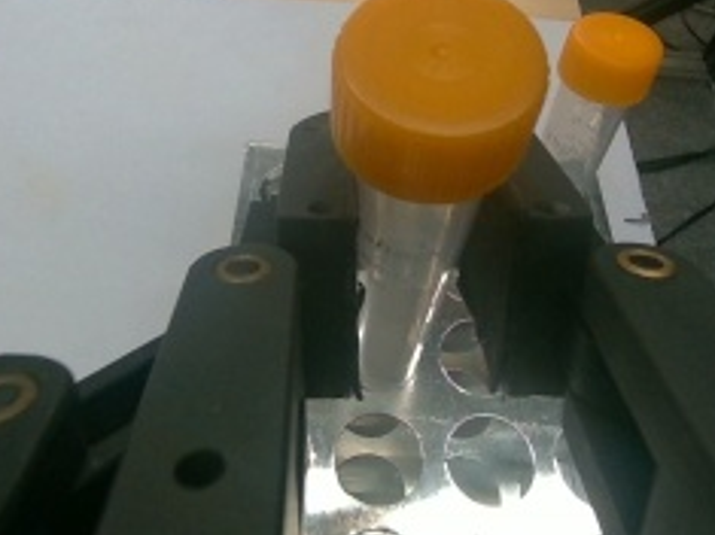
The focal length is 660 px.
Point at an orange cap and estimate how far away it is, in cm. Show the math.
Location: (613, 59)
Endpoints: (568, 43), (654, 75)
Size in the image = √((654 − 568)² + (75 − 43)²) = 92 px
Actual size ≈ 2.0 cm
Distance from the camera = focal length × actual size / size in the image = 660 × 2.0 / 92 = 14.3 cm
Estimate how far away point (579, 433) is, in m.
0.077
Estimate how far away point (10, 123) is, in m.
0.287
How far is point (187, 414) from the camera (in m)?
0.053
